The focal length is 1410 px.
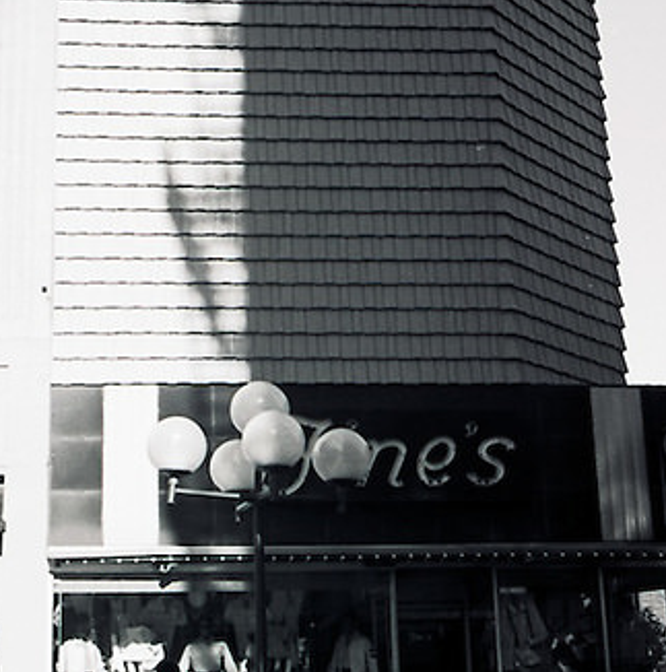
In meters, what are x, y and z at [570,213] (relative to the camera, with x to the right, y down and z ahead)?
(3.25, -1.70, 19.66)

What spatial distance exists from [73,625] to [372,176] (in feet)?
21.9

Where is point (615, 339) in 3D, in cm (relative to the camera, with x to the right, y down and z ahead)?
(400, 3, 2046)

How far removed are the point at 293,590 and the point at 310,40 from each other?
7045 millimetres

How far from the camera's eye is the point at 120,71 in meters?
17.7

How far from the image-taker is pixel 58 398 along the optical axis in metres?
16.4

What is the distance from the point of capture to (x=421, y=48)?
18.6m

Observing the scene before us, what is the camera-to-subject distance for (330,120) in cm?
1815

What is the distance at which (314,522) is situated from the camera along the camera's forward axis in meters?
16.7

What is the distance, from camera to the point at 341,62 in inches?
722

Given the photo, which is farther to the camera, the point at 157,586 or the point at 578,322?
the point at 578,322

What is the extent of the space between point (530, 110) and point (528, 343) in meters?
3.32

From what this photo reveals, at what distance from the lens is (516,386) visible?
17.5 m

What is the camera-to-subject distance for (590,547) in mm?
17234

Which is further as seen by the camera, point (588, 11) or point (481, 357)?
point (588, 11)

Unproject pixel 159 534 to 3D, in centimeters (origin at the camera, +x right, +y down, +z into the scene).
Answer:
(-200, 229, 1627)

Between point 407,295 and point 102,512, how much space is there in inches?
184

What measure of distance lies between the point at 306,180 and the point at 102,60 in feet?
9.90

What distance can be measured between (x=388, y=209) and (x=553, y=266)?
8.47 feet

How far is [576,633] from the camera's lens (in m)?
17.8

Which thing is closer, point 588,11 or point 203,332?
point 203,332
